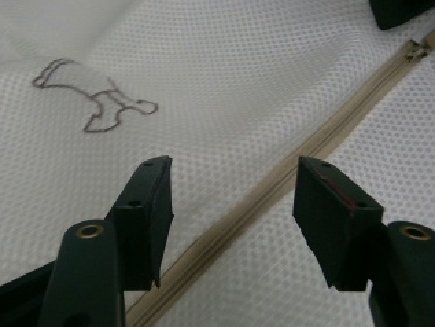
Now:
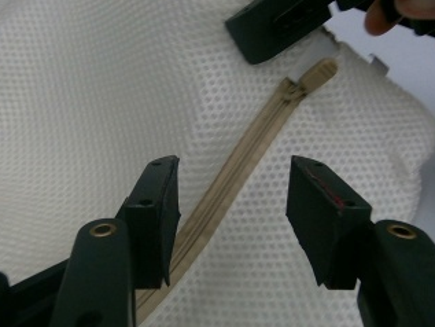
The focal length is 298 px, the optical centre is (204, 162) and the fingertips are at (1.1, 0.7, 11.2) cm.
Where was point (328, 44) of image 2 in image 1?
out of view
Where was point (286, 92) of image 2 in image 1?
[409, 51]
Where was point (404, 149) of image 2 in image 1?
out of view
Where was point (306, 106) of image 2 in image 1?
[428, 62]
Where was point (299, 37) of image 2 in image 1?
[427, 8]
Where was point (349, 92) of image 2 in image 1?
out of view
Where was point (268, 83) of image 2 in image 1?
[395, 42]
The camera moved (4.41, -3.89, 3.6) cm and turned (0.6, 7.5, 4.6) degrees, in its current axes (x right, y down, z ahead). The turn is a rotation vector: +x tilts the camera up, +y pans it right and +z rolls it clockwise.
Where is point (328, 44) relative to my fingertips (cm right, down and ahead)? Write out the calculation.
Same point in image 1: out of view, so can't triangulate
Estimated depth ≈ 15.3 cm
Right of the camera = (x − centre x) × depth / focal length = (328 − 204) × 15.3 / 298 = 6.4 cm
Down from the camera = (y − centre y) × depth / focal length = (44 − 162) × 15.3 / 298 = -6.1 cm
Offset = (right, down, depth) − fingertips = (6.4, -6.1, 15.3) − (1.1, 0.7, 11.2) = (5.3, -6.8, 4.1) cm
If I closed now, would that point be between the fingertips? no
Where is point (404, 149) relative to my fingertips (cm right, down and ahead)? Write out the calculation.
Same point in image 1: out of view, so can't triangulate
Estimated depth ≈ 15.1 cm
Right of the camera = (x − centre x) × depth / focal length = (404 − 204) × 15.1 / 298 = 10.1 cm
Down from the camera = (y − centre y) × depth / focal length = (149 − 162) × 15.1 / 298 = -0.7 cm
Offset = (right, down, depth) − fingertips = (10.1, -0.7, 15.1) − (1.1, 0.7, 11.2) = (9.0, -1.4, 3.9) cm
If I closed now, would that point be between the fingertips? no
